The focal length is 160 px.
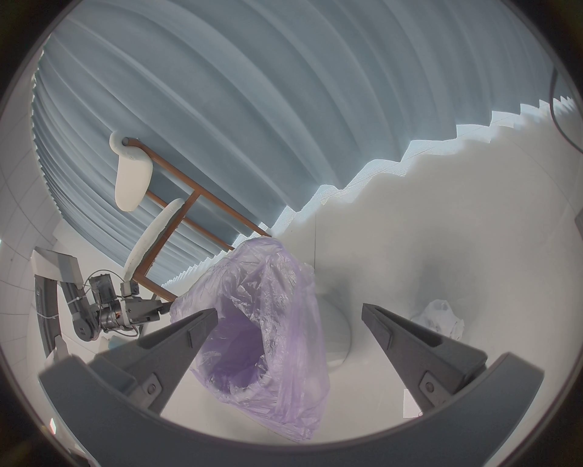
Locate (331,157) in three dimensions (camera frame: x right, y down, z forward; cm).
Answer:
(13.4, -25.6, 48.5)

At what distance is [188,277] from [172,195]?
1.016 m

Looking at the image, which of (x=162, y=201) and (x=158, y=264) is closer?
(x=162, y=201)

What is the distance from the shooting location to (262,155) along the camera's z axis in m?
0.511

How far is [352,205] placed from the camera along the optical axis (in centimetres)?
50.4

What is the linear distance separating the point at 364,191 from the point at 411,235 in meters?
0.238

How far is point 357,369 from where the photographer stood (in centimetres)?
23.7

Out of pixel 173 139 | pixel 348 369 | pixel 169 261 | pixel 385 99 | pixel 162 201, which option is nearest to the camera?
pixel 348 369

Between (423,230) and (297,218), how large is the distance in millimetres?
471

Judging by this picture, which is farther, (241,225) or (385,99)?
(241,225)

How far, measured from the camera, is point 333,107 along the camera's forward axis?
40.2 centimetres

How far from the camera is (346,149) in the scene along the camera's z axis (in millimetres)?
492

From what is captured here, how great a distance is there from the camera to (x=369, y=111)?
0.380 metres

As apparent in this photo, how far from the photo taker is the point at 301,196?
2.116ft

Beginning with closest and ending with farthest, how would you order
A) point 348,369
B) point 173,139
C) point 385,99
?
point 348,369, point 385,99, point 173,139

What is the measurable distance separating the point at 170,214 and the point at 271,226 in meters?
0.435

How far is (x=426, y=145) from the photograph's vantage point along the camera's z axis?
392mm

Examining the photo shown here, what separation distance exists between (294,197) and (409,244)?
44.7 centimetres

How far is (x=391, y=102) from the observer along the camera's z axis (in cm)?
33.1

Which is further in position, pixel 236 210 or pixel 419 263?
pixel 236 210

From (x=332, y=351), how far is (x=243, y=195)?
24.12 inches

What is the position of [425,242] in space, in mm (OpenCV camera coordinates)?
(295, 18, 282)

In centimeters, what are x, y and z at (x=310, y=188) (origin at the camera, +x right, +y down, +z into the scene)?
(8.0, -18.9, 64.7)
